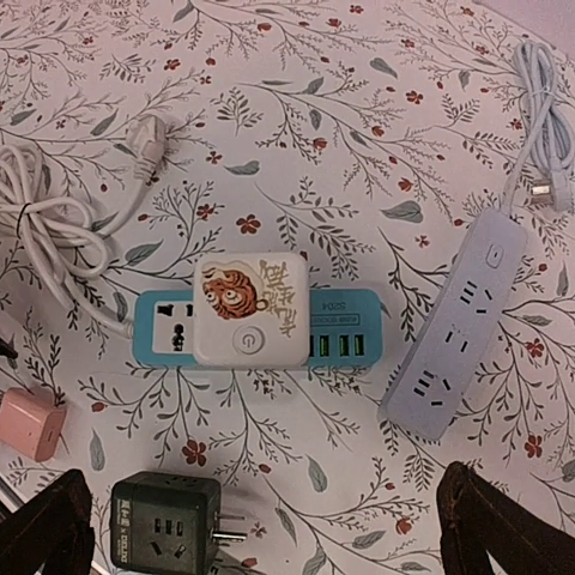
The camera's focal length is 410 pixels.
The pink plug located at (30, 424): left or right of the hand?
left
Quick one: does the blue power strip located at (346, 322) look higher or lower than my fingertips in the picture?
higher
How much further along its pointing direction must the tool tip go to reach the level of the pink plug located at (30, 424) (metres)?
0.118 metres
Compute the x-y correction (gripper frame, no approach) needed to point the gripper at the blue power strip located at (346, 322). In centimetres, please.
5.3 centimetres right; 3.8 centimetres down
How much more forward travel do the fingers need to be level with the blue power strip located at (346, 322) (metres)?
0.153 metres
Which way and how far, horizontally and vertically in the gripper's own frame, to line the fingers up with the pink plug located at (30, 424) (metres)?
0.160 metres left; 0.103 metres down
